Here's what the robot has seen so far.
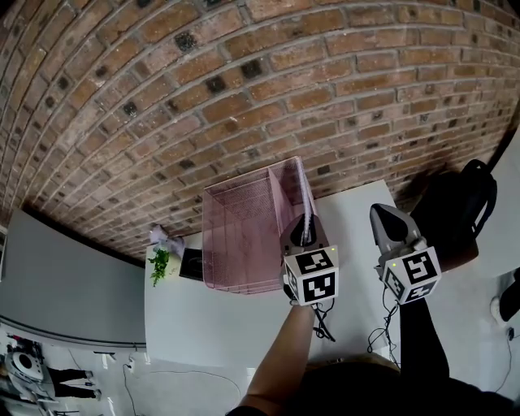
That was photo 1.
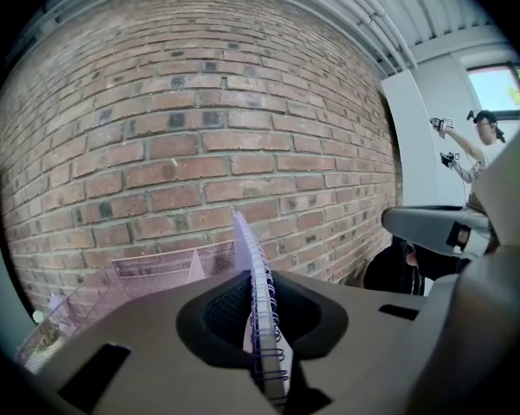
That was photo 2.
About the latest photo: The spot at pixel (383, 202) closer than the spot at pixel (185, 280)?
Nope.
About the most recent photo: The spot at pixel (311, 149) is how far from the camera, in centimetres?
About 37 cm.
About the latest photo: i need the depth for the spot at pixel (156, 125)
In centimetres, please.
About 22 cm.
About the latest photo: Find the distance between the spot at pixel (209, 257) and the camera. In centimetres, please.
About 29 cm.
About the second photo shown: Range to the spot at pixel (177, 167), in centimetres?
About 25 cm.
